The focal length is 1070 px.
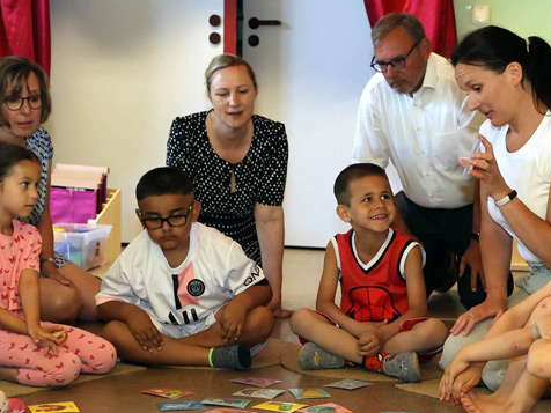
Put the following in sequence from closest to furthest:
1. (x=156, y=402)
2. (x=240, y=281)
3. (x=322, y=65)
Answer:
1. (x=156, y=402)
2. (x=240, y=281)
3. (x=322, y=65)

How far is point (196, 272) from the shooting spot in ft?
11.0

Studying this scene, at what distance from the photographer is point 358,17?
5.79 m

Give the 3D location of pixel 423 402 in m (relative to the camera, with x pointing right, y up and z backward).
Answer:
(0.39, -0.52, -2.82)

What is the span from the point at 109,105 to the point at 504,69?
136 inches

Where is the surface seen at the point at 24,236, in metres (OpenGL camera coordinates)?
(-0.75, -0.09, -3.25)

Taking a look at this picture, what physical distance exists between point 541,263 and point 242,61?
1201 millimetres

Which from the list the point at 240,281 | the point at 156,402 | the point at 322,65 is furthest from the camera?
the point at 322,65

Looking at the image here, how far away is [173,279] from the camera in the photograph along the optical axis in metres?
3.35

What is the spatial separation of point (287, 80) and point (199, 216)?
7.55ft

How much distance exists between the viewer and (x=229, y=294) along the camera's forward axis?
3.36 meters

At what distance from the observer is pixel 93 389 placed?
9.81ft

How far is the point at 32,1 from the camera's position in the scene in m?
5.77

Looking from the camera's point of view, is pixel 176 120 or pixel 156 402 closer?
pixel 156 402

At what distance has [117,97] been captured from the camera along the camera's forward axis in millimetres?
6030

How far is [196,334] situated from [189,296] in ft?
0.40

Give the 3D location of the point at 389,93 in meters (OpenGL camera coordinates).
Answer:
(0.41, 0.41, -3.87)

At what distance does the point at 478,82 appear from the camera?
2962 millimetres

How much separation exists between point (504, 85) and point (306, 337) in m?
0.96

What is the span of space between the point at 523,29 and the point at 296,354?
9.39 ft

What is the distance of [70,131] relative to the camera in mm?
6083

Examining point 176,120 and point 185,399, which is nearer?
point 185,399
